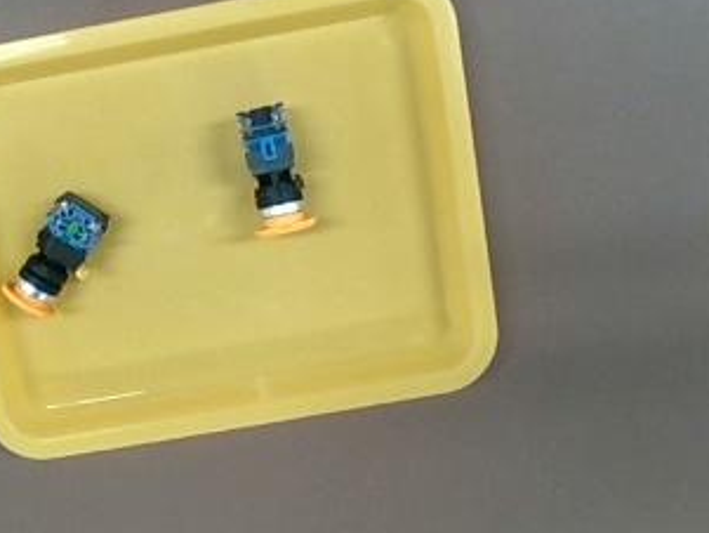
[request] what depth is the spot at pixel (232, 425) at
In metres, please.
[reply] 0.590 meters
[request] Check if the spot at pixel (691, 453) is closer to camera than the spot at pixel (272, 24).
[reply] no
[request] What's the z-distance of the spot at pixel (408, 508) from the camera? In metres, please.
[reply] 0.642 meters
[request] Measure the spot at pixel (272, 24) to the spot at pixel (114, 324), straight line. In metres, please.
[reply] 0.218 meters
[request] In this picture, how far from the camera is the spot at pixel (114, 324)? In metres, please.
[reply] 0.589 meters
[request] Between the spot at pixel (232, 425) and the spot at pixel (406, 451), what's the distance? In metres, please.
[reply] 0.123 meters
